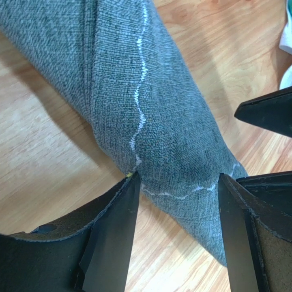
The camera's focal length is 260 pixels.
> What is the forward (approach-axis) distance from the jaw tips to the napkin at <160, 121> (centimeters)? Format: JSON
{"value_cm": 1.5}
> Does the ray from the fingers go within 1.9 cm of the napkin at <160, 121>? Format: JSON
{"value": false}
